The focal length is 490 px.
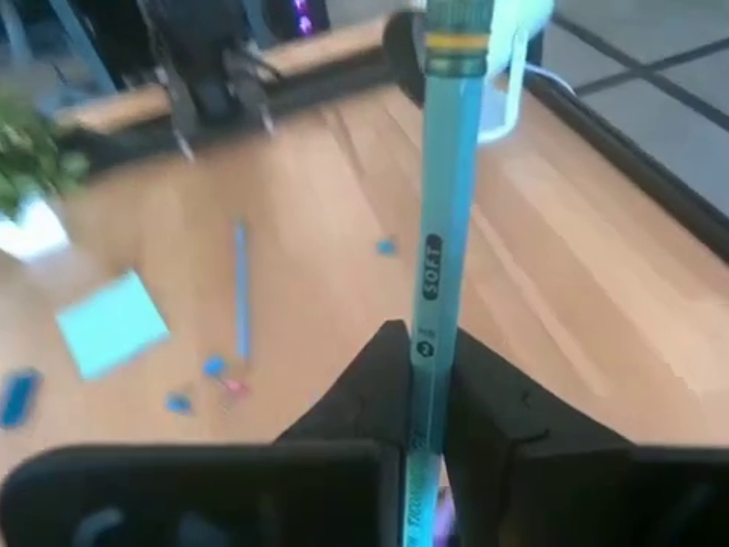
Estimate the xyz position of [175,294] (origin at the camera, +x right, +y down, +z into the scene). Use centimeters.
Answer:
(-17.8, 1.9, 46.6)

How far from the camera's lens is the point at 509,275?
42.2cm

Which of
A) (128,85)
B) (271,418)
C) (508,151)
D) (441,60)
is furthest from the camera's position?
(128,85)

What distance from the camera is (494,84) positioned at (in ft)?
1.823

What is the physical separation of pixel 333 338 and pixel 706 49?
253.8cm

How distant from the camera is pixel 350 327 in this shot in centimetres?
41.2

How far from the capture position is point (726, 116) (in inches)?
71.44

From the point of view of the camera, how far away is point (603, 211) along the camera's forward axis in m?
0.451

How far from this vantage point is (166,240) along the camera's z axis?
51.6 cm

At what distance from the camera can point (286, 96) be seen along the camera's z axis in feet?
2.100

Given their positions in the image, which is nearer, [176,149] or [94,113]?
[176,149]

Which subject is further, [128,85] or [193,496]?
[128,85]

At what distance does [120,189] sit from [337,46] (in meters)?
0.369

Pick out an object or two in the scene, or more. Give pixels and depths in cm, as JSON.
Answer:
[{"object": "teal pen", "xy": [429, 228], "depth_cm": 7.5}]

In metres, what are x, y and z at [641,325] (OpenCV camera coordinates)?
(0.212, 0.040, 0.372)

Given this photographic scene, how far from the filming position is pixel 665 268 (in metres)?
0.402

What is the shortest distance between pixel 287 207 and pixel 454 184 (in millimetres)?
464

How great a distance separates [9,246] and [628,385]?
0.586 m
